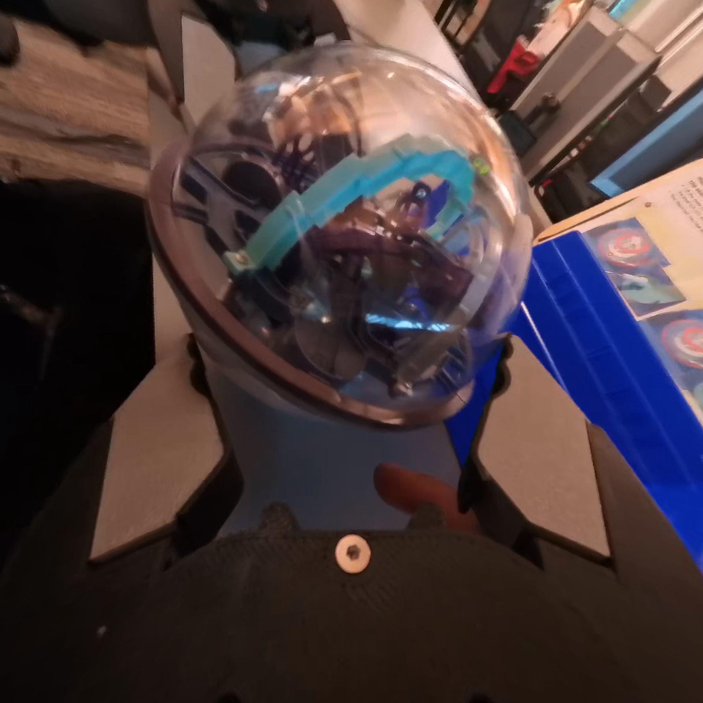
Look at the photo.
The spot at <470, 175> is at a depth of 10 centimetres.
From the spot at <470, 175> to the spot at <193, 404> it is 12 centimetres.
The direct distance between the spot at <148, 36> and the spot at <554, 488> works out to 39 centimetres.
